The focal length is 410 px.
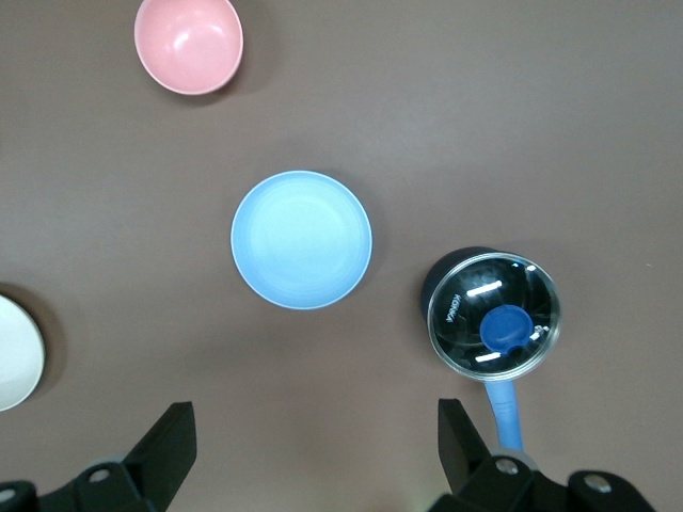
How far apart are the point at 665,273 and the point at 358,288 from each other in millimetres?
447

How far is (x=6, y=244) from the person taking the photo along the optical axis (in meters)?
0.615

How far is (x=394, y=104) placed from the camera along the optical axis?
569 millimetres

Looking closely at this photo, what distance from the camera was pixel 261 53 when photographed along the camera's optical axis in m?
0.563

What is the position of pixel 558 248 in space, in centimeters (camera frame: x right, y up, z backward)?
(31.0, 1.4, -59.4)

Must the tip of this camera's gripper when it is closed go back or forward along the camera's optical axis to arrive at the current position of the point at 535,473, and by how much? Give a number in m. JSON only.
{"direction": "back", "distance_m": 0.061}

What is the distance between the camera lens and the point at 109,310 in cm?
62.8

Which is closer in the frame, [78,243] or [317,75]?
[317,75]

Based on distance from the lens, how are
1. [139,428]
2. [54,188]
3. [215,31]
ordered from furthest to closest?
[139,428] > [54,188] > [215,31]

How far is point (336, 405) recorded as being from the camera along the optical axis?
0.640 metres

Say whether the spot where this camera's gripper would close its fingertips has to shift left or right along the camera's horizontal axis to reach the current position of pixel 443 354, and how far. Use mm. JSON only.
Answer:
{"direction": "right", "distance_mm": 145}

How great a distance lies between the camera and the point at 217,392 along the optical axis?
642 millimetres

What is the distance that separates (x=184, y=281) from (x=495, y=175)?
480 millimetres

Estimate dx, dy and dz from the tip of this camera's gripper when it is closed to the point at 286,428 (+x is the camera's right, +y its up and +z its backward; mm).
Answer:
(-80, -209, -483)

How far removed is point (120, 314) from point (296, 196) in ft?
1.074

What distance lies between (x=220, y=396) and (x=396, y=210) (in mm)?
394

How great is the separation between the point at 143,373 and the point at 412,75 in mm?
599

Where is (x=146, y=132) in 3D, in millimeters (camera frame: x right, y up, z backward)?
(-282, 178, -586)

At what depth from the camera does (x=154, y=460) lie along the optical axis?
0.117m

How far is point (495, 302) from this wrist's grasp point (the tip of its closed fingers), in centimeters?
42.0

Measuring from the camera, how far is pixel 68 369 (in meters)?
0.645

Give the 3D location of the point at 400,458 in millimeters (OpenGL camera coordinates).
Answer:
(89, -317, -649)

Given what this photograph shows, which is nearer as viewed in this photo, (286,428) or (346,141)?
(346,141)

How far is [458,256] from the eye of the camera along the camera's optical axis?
0.565 m

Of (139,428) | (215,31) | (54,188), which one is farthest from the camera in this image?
(139,428)

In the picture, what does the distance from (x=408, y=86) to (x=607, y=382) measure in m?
0.531

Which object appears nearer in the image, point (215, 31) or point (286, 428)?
point (215, 31)
